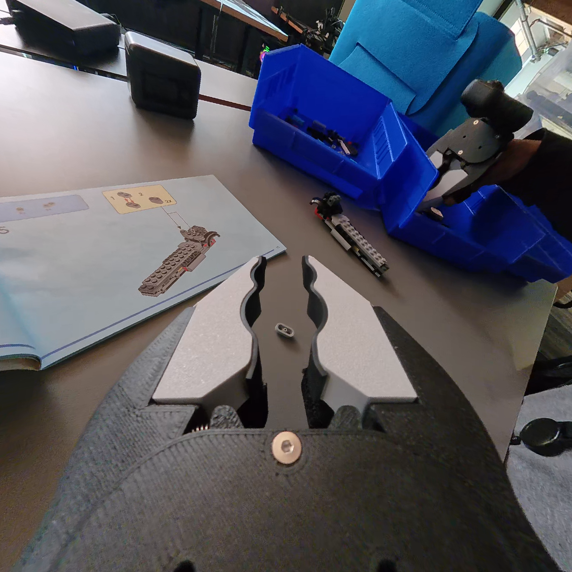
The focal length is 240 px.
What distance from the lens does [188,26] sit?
2.300 meters

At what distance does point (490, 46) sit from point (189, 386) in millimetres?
653

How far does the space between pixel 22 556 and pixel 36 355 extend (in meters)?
0.075

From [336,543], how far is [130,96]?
1.431 feet

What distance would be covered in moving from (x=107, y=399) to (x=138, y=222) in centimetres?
17.3

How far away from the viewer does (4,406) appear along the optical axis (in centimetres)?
11.0

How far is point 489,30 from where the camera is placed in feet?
1.278

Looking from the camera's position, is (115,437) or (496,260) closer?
(115,437)

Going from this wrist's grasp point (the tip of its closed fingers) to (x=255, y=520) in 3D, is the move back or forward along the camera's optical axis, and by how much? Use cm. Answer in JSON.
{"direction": "back", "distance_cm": 11.1}

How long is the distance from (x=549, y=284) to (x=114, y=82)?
0.928 meters

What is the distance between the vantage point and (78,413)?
119 millimetres

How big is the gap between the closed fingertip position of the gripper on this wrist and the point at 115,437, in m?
0.116

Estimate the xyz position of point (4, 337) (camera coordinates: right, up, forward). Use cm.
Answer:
(-12.2, -2.2, 10.4)

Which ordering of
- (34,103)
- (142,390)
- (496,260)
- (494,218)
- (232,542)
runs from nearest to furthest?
1. (232,542)
2. (142,390)
3. (34,103)
4. (496,260)
5. (494,218)

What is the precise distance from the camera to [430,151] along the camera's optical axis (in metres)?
0.386

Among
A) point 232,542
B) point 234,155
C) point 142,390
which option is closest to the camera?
point 232,542

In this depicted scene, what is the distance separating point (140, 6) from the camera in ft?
6.617

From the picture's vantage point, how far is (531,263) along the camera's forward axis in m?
0.447

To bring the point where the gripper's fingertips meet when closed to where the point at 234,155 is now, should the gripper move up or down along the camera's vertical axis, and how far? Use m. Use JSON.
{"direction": "up", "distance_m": 0.160}

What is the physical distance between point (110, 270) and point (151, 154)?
0.158 metres

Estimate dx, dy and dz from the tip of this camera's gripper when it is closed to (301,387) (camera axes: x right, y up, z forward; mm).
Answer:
(11, -90, 21)

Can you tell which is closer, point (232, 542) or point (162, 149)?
point (232, 542)

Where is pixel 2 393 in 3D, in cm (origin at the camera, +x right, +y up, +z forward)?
(-13.3, -5.0, 11.2)

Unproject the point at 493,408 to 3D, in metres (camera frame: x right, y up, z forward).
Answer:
(0.212, -0.125, 0.245)

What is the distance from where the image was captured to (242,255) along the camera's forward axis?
0.731ft

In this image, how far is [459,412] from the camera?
60 millimetres
